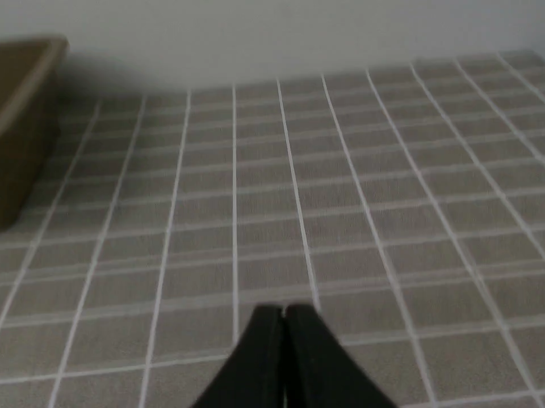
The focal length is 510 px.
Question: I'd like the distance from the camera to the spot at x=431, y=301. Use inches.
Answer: From the viewpoint of this photo, the spot at x=431, y=301 is 12.1 inches away.

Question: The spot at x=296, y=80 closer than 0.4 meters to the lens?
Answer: No

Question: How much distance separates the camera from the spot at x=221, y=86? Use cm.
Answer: From the lens, the spot at x=221, y=86 is about 57.6 centimeters away.

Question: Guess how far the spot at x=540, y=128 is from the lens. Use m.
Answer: From the viewpoint of this photo, the spot at x=540, y=128 is 0.449 meters away.

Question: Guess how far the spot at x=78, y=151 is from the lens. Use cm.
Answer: The distance between the lens and the spot at x=78, y=151 is 48.7 centimeters.

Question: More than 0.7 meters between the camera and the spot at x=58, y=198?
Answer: No

